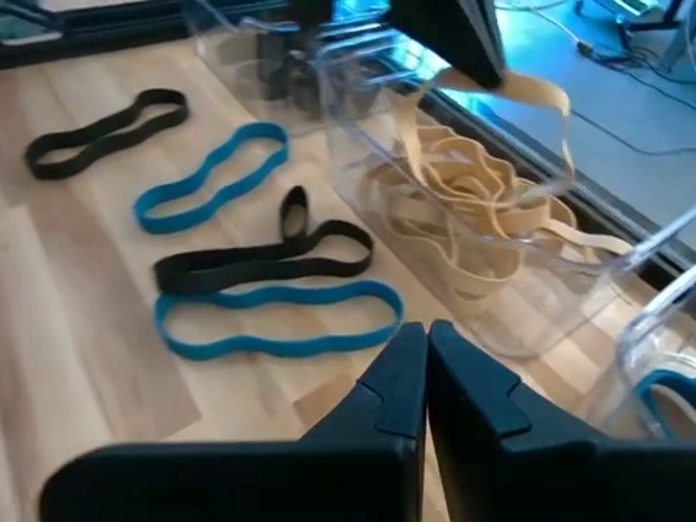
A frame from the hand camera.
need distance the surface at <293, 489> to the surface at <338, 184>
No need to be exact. About 38 cm.
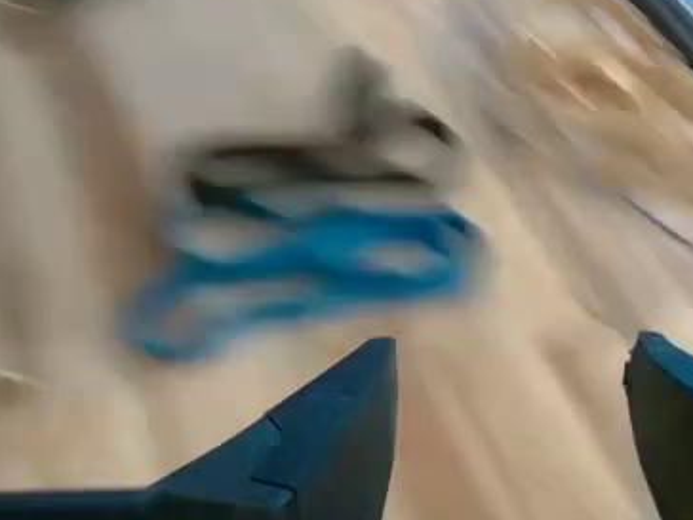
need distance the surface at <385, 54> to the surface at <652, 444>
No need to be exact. About 33 cm.
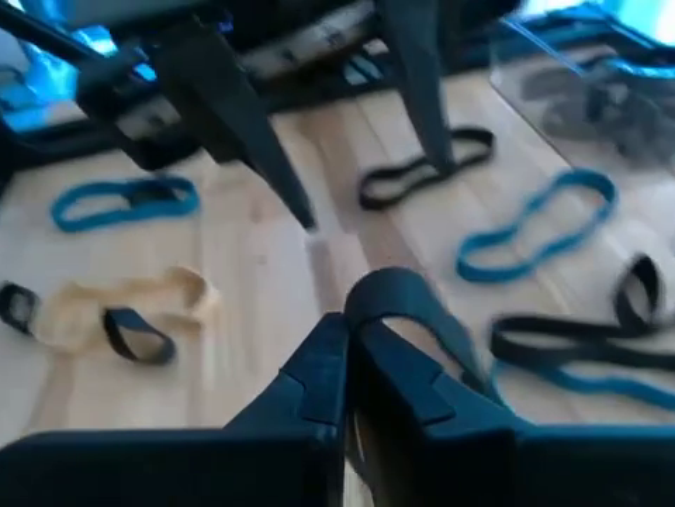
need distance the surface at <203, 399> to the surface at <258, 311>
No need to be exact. About 7 cm.
